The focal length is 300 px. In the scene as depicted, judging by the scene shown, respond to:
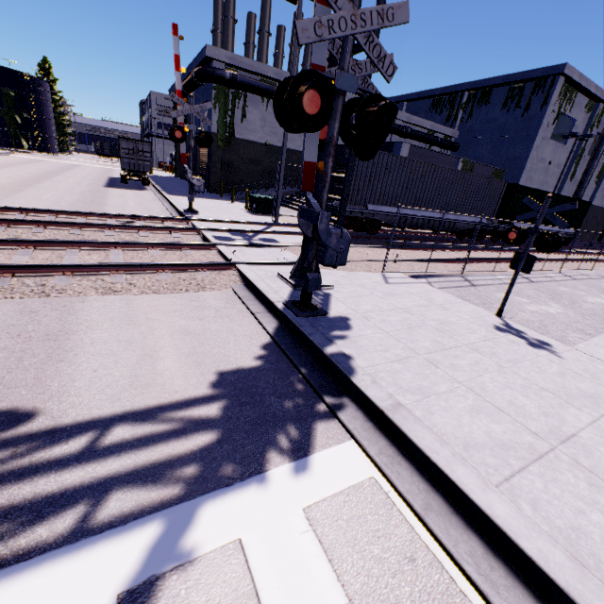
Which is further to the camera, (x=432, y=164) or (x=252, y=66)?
(x=252, y=66)

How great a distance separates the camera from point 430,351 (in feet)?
17.1

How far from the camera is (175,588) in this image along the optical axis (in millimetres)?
2057

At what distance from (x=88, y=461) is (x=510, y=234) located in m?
8.51

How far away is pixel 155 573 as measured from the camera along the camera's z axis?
2.12m

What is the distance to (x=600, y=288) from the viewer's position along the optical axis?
45.3 ft

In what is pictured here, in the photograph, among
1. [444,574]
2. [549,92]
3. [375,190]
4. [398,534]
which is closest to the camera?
[444,574]

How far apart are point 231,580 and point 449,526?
6.12ft

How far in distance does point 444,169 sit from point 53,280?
17.7 m

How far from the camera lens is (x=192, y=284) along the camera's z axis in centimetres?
700

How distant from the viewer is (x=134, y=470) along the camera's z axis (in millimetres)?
2779

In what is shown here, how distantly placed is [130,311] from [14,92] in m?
72.8

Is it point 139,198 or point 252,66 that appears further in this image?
point 252,66

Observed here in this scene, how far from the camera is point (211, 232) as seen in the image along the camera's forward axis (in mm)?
11672

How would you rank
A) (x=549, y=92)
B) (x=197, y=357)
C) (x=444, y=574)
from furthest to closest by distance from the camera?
1. (x=549, y=92)
2. (x=197, y=357)
3. (x=444, y=574)

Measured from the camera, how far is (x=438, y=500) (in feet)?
9.38

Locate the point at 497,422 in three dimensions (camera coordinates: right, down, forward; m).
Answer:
(2.42, 1.49, 3.73)

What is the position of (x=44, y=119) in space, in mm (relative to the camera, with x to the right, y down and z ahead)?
(-47767, -33919, 56094)

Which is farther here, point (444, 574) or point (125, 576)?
point (444, 574)

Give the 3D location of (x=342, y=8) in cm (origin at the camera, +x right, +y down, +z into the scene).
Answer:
(55, -401, 413)

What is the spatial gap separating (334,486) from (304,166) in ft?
14.5

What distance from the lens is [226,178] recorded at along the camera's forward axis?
2806 centimetres

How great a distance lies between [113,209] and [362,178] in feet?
39.9
